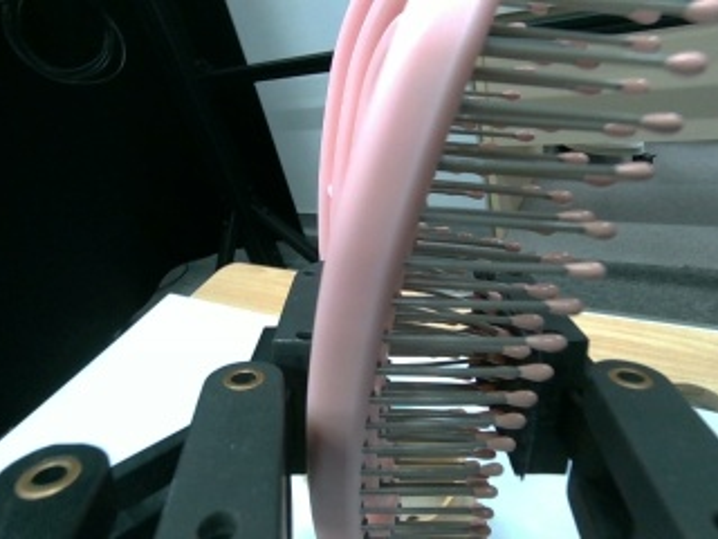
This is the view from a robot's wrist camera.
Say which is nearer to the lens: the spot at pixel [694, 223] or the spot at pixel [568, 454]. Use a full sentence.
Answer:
Of the spot at pixel [694, 223] and the spot at pixel [568, 454], the lower depth value goes to the spot at pixel [568, 454].
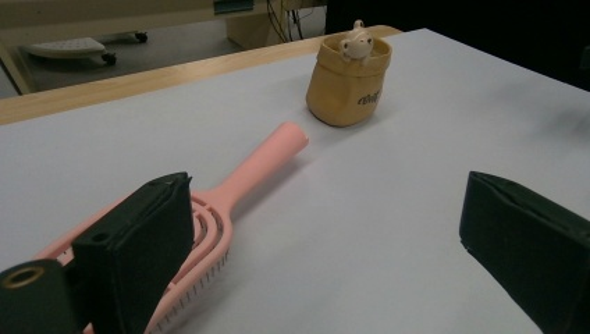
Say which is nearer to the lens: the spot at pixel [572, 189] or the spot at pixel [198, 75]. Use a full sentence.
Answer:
Of the spot at pixel [572, 189] and the spot at pixel [198, 75], the lower depth value goes to the spot at pixel [572, 189].
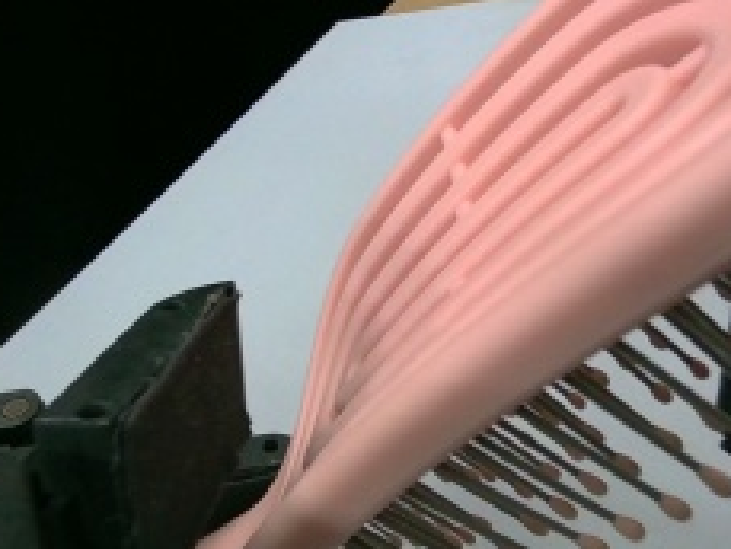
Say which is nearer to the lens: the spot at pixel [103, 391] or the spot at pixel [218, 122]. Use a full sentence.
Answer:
Of the spot at pixel [103, 391] and the spot at pixel [218, 122], the lower depth value goes to the spot at pixel [103, 391].
